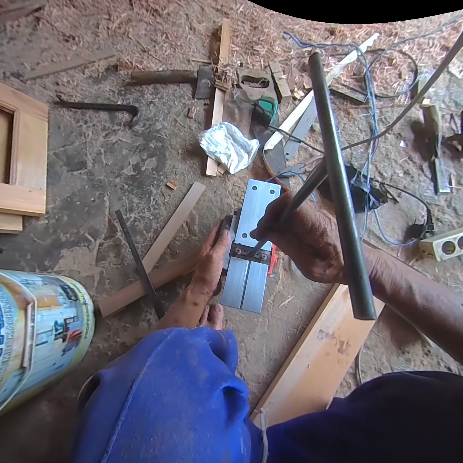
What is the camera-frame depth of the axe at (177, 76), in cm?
69.6
